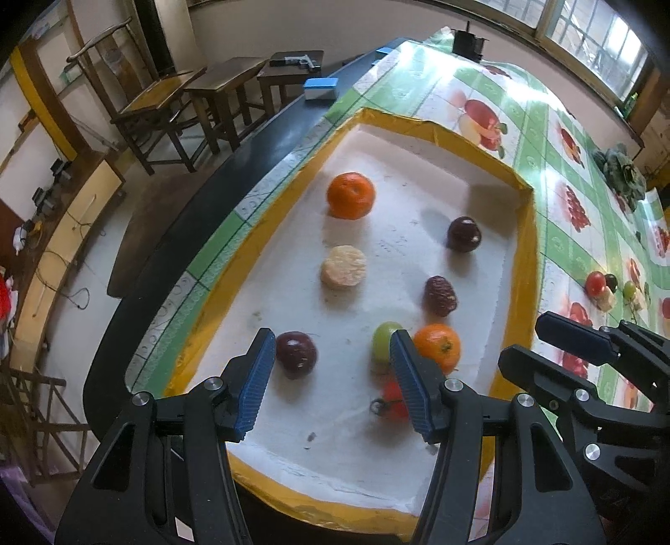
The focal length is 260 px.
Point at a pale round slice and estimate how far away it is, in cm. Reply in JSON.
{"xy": [343, 269], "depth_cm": 17.4}
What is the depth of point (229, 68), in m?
0.882
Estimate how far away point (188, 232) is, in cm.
20.1
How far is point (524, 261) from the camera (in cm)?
16.7
